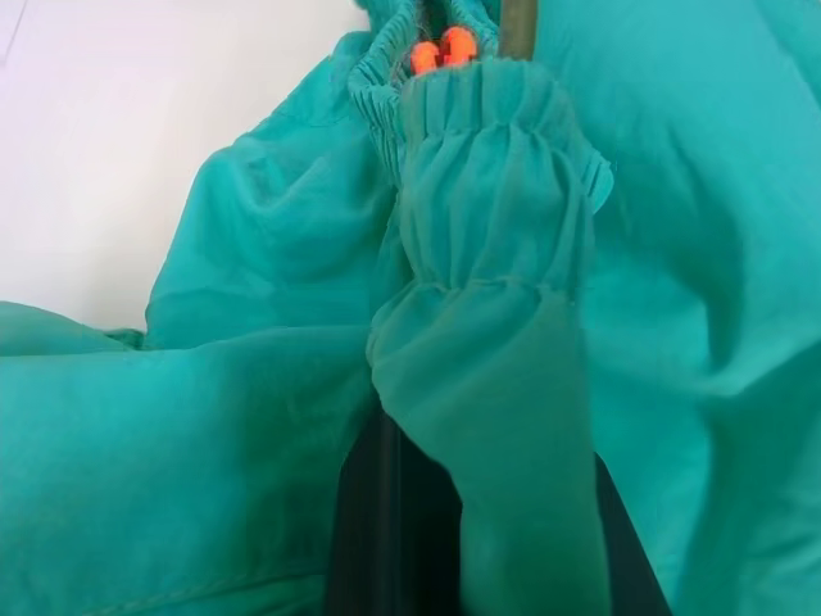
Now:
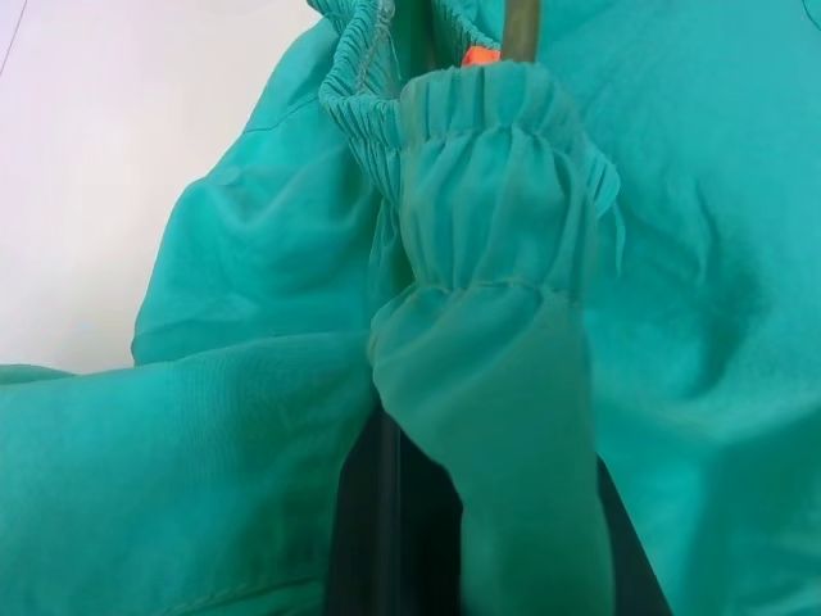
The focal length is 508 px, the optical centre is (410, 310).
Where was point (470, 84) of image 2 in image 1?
moved
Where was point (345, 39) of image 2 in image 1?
moved
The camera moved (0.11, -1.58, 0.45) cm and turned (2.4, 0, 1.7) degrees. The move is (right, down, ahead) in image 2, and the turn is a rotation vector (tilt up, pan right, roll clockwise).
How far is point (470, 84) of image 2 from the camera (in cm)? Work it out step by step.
In image 1: it moved, so can't triangulate
Depth by eye ≈ 6.5 cm
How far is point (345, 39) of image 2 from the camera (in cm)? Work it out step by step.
In image 1: it moved, so can't triangulate
Depth by eye ≈ 10.8 cm
